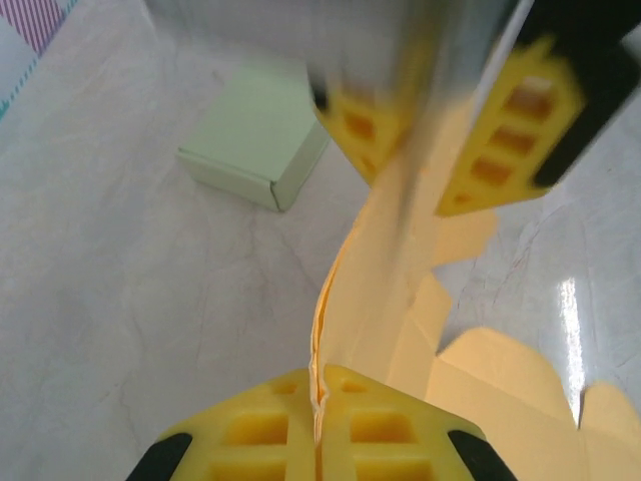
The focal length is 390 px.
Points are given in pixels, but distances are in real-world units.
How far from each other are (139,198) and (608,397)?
411 millimetres

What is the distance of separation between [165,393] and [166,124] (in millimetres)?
274

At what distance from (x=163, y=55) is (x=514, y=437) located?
51.8 cm

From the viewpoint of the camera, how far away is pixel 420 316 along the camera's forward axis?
0.926 feet

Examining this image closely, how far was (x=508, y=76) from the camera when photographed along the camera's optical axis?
0.09 metres

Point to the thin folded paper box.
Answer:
(387, 291)

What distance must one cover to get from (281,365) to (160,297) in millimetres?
121

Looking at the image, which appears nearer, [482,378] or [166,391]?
[482,378]

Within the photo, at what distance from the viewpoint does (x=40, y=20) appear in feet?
1.71

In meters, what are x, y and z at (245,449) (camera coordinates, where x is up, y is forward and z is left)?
(-0.031, 0.058, 0.010)

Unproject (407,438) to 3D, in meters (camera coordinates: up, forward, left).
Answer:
(-0.034, 0.067, -0.016)

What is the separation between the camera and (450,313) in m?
0.30

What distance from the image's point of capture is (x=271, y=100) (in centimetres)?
36.0

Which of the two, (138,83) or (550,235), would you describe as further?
(138,83)

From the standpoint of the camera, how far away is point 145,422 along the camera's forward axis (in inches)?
11.38

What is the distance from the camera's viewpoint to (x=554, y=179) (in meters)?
0.10

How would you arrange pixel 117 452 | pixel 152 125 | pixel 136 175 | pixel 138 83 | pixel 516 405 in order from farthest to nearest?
pixel 138 83 > pixel 152 125 > pixel 136 175 > pixel 117 452 > pixel 516 405

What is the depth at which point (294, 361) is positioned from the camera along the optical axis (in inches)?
11.64
